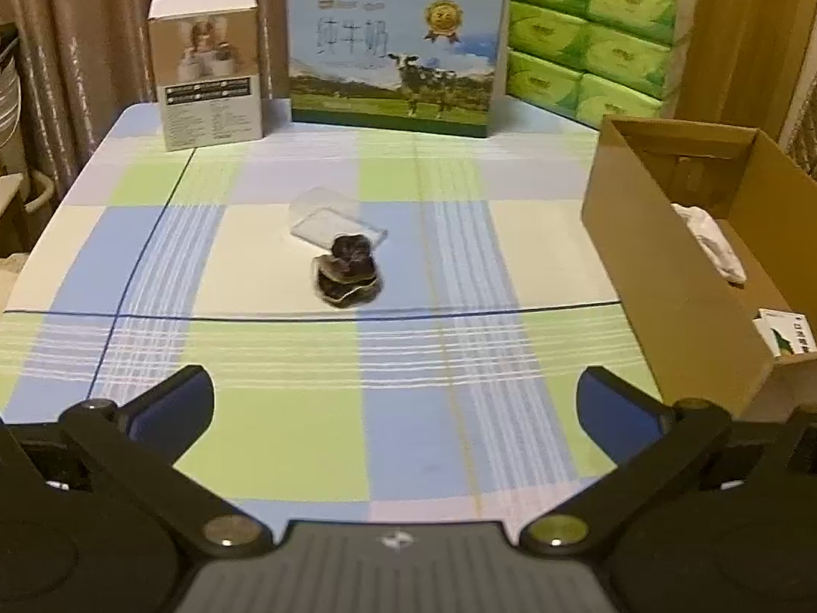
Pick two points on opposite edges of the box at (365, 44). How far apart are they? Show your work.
Physical size ≈ 26.4 cm
Opposite edges: (289, 38), (496, 56)
Apparent size = √((496 − 289)² + (56 − 38)²) = 208 px
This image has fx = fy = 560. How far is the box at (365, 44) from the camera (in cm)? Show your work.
Depth = focal length × physical size / apparent size = 560 × 26.4 / 208 = 71.1 cm
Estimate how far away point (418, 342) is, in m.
0.45
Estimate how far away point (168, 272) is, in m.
0.50
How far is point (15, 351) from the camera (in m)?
0.40
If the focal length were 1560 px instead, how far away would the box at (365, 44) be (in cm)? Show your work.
Depth = focal length × physical size / apparent size = 1560 × 26.4 / 208 = 198.0 cm
